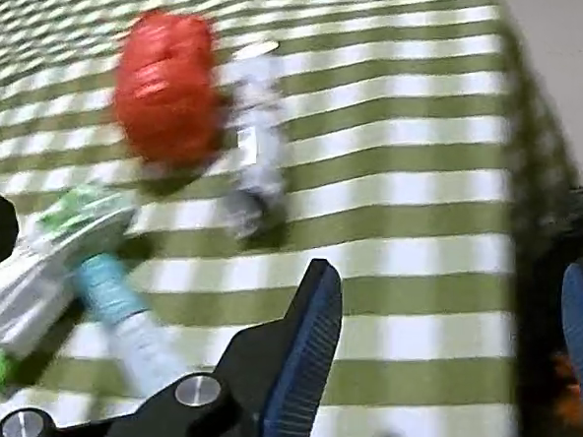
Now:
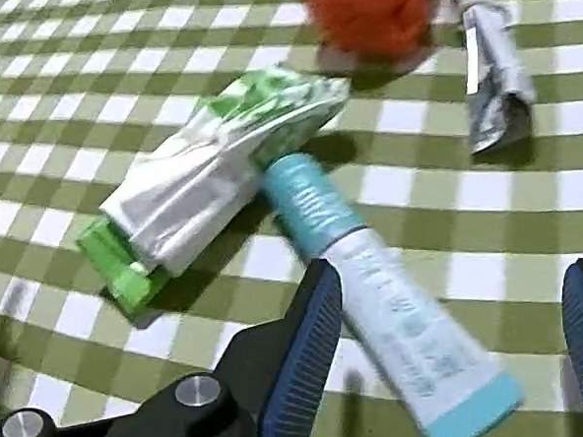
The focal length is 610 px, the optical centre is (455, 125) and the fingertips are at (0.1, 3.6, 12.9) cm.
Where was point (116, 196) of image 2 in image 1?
out of view
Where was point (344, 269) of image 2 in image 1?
[123, 344]
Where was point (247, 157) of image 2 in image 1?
[64, 262]
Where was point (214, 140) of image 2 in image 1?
[37, 250]
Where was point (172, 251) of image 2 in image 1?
[14, 339]
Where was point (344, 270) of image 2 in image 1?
[123, 345]
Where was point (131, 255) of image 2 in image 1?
out of view
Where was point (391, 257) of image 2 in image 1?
[164, 334]
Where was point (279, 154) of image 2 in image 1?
[88, 256]
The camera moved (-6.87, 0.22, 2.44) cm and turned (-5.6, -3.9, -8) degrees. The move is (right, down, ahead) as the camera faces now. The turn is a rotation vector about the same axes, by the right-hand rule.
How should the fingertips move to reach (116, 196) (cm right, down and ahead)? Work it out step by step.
Same point in image 1: out of view, so can't triangulate
Depth by eye: about 14.3 cm
Right of the camera: about -9.0 cm
Down from the camera: about 1.9 cm
Offset = (right, down, depth) - fingertips = (-9.0, 1.9, 14.3) - (0.1, 3.6, 12.9) = (-9.1, -1.7, 1.4) cm
Would the fingertips close on that exact spot? no
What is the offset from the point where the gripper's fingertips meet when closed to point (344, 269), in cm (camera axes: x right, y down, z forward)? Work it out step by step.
Same point in image 1: (123, 344)
Lens distortion: too large to triangulate
Depth by eye: about 14.3 cm
Right of the camera: about -2.7 cm
Down from the camera: about 3.5 cm
Offset = (right, down, depth) - fingertips = (-2.7, 3.5, 14.3) - (0.1, 3.6, 12.9) = (-2.8, -0.1, 1.4) cm
Would the fingertips close on that exact spot? maybe
